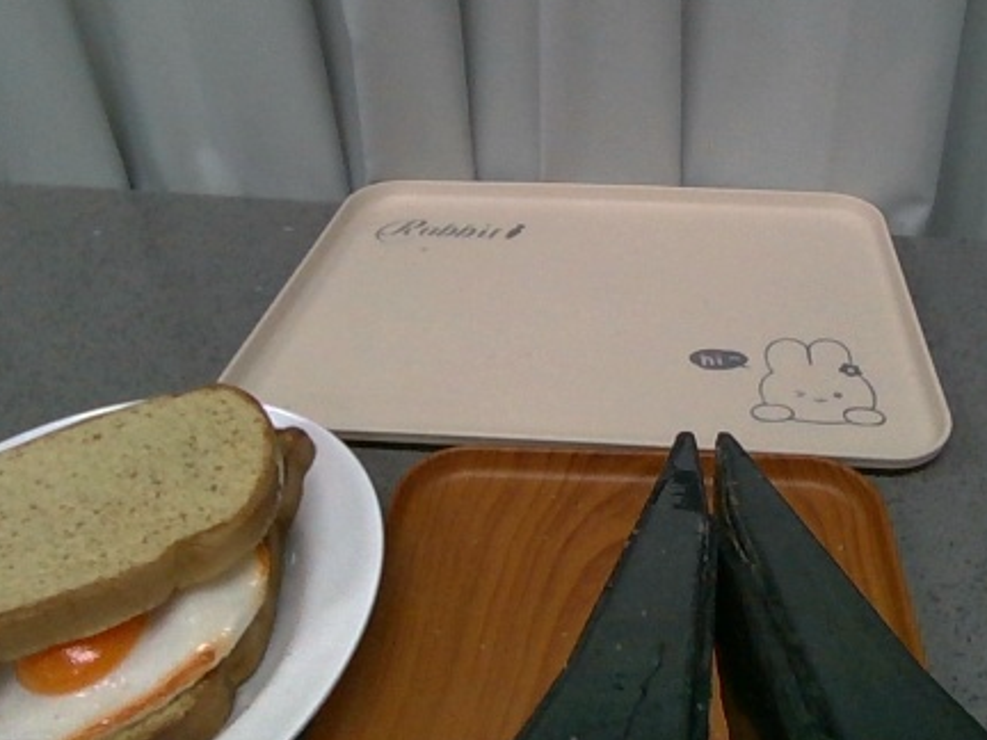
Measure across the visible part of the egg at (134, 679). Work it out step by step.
Real size ≈ 3.1 cm
Endpoints: (111, 628), (148, 709)
Size in pixels = √((148 − 111)² + (709 − 628)²) = 89 px
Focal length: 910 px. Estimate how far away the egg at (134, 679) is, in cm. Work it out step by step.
Depth = focal length × real size ÷ size in pixels = 910 × 3.1 ÷ 89 = 31.7 cm
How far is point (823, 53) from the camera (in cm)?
58.9
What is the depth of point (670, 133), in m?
0.627
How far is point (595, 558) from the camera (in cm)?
38.7
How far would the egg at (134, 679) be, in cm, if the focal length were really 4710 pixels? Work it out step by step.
Depth = focal length × real size ÷ size in pixels = 4710 × 3.1 ÷ 89 = 164.1 cm
